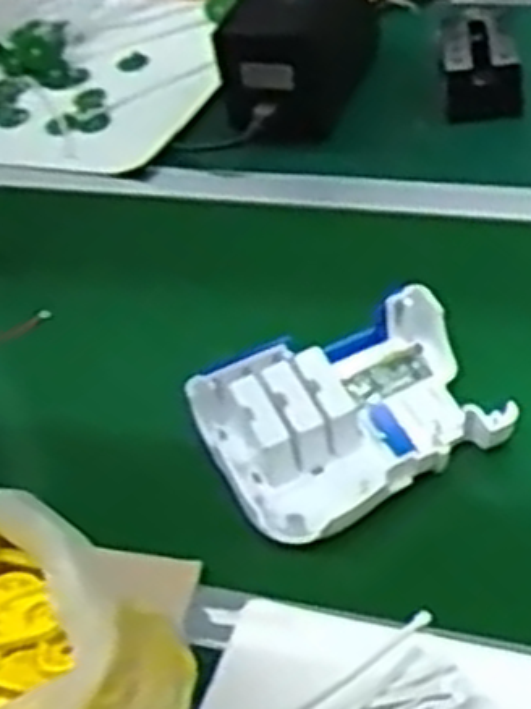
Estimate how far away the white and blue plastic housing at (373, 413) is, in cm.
79.8
